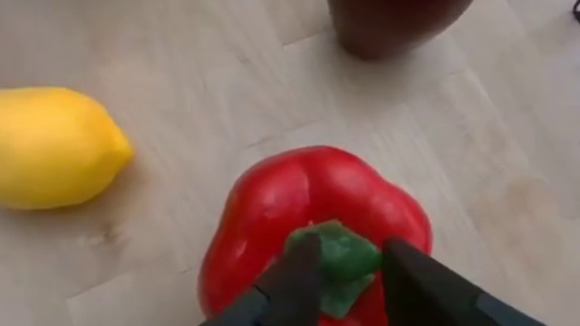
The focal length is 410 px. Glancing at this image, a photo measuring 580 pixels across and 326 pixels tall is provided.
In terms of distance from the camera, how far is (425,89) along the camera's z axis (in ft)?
0.731

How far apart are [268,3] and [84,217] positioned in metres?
0.148

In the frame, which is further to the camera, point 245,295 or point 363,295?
point 363,295

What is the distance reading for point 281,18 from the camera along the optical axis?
0.233 meters

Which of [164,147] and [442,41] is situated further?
[442,41]

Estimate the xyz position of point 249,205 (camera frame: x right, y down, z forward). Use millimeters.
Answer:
(-12, 12, 120)

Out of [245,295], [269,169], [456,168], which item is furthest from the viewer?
[456,168]

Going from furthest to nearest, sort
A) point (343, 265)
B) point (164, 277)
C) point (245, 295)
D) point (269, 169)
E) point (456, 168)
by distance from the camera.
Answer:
point (456, 168)
point (164, 277)
point (269, 169)
point (343, 265)
point (245, 295)

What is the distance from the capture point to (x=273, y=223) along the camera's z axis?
11.8cm

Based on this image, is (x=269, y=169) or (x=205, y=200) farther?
(x=205, y=200)

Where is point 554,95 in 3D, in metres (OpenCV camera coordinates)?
(0.152, -0.039, 0.226)

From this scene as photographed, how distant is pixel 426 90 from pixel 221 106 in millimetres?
111

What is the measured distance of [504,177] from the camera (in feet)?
0.683

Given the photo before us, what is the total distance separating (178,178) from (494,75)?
0.182 meters

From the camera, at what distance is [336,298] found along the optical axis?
0.352 feet

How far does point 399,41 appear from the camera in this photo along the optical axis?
185mm

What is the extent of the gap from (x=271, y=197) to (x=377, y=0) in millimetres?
99

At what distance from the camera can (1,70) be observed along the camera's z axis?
0.701ft

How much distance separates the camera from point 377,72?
22.5 centimetres

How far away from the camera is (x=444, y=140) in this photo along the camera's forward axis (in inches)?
8.40

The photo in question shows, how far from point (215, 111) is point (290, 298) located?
0.156 meters

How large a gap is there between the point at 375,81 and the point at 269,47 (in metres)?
0.061

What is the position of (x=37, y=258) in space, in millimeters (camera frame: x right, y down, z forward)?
(-111, 42, 185)
